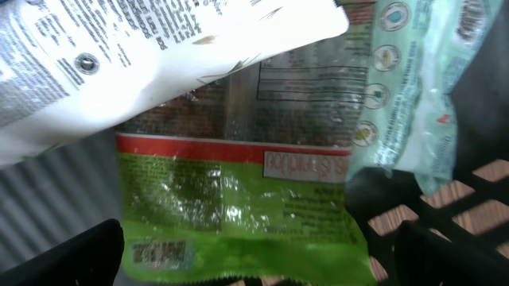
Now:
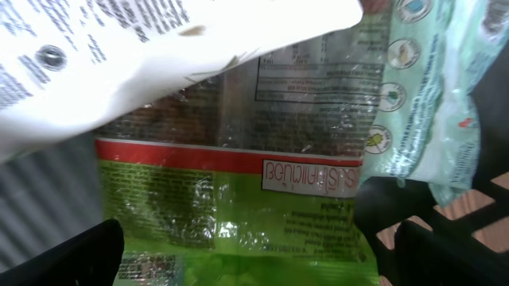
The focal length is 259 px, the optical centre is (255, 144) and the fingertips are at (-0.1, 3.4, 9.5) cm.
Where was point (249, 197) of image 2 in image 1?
[252, 184]
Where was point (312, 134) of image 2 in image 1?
[306, 128]
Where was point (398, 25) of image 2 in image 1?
[380, 33]
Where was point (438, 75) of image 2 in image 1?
[417, 76]
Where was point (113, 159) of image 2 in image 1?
[132, 152]
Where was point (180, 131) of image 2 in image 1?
[191, 126]
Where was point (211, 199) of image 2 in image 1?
[218, 186]
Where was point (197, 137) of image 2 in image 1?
[206, 131]
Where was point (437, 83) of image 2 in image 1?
[416, 84]
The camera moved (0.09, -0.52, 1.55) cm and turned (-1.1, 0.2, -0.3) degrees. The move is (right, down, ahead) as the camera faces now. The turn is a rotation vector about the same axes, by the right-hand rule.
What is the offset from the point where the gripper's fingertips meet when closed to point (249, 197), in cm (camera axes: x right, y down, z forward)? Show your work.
Same point in image 1: (252, 184)
Lens distortion: small
With the camera's turn undone = (252, 184) rotated by (1.1, -0.2, 0.3) degrees = (251, 179)
Parallax in y = 179 - 197 = -18 px
Pixels from centre = 179 - 144 = 35 px
Depth = (focal length × move down - pixels from centre × move ahead) / parallax = (259 × (-0.52) - 35 × 1.55) / (-18) = (-134.68 - 54.25) / (-18) = -188.93 / (-18) = 10.5 cm
Right of the camera = (x - centre x) × depth / focal length = (249 - 255) × 10.5 / 259 = -0.2 cm
Down from the camera = (y - centre y) × depth / focal length = (197 - 144) × 10.5 / 259 = 2.1 cm
From the fingertips = (right, down, depth) - fingertips = (-0.2, 2.1, 10.5) - (-0.1, 3.4, 9.5) = (-0.1, -1.3, 1.0) cm
Between the fingers? maybe
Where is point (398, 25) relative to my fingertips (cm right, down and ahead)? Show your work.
Same point in image 1: (380, 33)
Lens distortion: small
With the camera's turn undone = (380, 33) rotated by (1.1, -0.2, 0.3) degrees = (381, 28)
Parallax in x = 381 - 398 = -17 px
Pixels from centre = 381 - 255 = 126 px
Depth = (focal length × move right - pixels from centre × move ahead) / parallax = (259 × 0.09 - 126 × 1.55) / (-17) = (23.31 - 195.3) / (-17) = -171.99 / (-17) = 10.1 cm
Right of the camera = (x - centre x) × depth / focal length = (398 - 255) × 10.1 / 259 = 5.6 cm
Down from the camera = (y - centre y) × depth / focal length = (25 - 144) × 10.1 / 259 = -4.6 cm
From the fingertips = (right, down, depth) - fingertips = (5.6, -4.6, 10.1) - (-0.1, 3.4, 9.5) = (5.7, -8.0, 0.6) cm
Between the fingers? no
